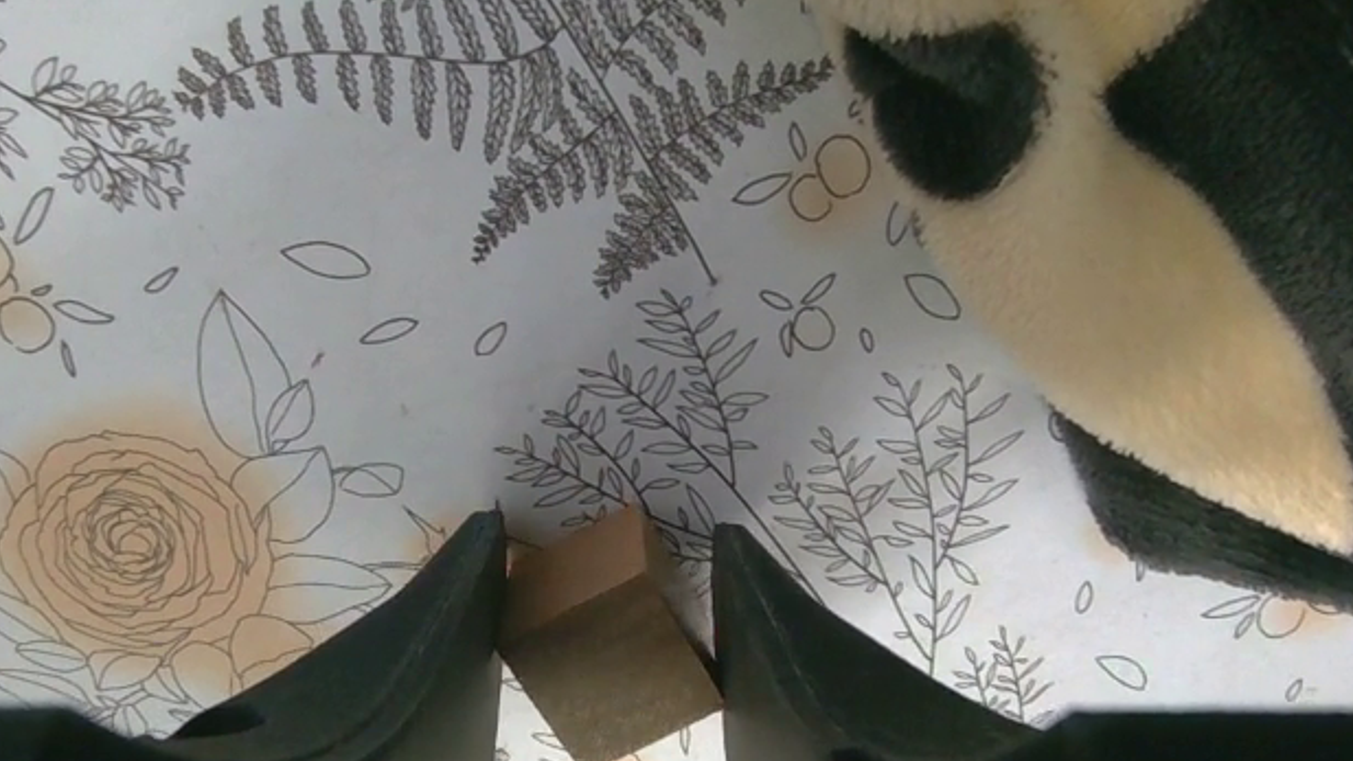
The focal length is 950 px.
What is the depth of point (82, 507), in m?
0.147
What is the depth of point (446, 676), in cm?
9.2
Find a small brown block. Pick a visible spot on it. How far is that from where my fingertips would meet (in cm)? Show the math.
Where the fingertips would meet: pixel (618, 542), depth ≈ 14.9 cm
Small brown block: pixel (597, 652), depth ≈ 13.2 cm
Forward = object depth - fingertip depth = 13.2 - 14.9 = -1.7 cm
Right of the fingertips ≈ -0.3 cm
Down from the fingertips ≈ 1.3 cm
Straight-line distance = √(forward² + right² + down²) = √((-1.7)² + (-0.3)² + 1.3²) = 2.2 cm
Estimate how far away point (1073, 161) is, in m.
0.107
